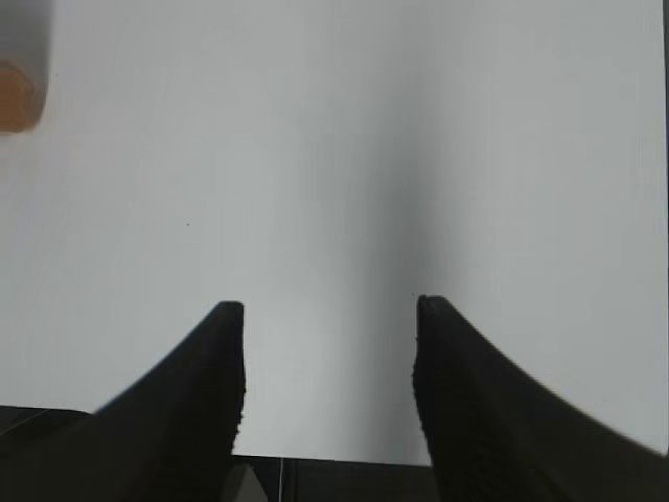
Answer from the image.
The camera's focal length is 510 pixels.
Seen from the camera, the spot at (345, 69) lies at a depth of 0.41m.
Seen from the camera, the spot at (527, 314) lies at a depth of 0.40m.
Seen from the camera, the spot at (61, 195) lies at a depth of 0.39m.
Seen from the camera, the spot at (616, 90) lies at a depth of 0.41m.
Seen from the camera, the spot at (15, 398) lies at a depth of 0.38m.
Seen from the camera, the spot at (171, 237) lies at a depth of 0.39m.
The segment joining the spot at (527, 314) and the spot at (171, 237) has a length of 0.28m.
